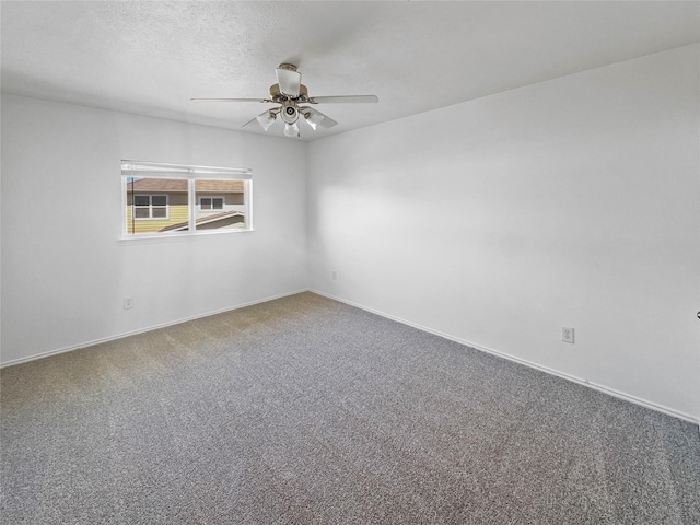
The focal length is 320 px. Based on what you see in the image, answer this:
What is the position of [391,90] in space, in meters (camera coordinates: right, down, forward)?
(0.35, -1.49, 2.75)

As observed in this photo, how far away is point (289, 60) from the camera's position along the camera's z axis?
7.16ft

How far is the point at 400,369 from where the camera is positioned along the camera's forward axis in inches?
112

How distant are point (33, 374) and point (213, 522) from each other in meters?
2.49

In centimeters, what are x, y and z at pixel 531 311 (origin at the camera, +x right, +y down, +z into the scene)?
(160, 43, 282)

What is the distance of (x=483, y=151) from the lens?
118 inches

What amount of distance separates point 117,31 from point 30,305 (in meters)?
2.65

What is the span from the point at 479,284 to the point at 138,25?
3.21 meters

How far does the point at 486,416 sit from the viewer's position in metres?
2.18

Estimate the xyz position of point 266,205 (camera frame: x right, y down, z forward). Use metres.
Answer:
(-1.22, -0.84, 4.65)

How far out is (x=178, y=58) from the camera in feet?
6.93

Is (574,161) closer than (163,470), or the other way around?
(163,470)

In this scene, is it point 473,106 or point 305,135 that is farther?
point 305,135

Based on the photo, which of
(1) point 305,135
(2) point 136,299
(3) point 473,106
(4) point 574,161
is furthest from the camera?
(1) point 305,135

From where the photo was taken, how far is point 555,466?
1.75m

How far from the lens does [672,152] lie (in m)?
2.07

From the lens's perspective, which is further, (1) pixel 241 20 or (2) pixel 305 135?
(2) pixel 305 135

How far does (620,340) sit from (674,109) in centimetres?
160

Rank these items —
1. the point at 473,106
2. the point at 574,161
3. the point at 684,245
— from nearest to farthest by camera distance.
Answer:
the point at 684,245 < the point at 574,161 < the point at 473,106

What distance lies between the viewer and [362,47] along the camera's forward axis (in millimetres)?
2016

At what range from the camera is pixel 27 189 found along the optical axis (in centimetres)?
287

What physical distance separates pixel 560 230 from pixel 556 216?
12 centimetres

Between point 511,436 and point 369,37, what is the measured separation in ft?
8.48
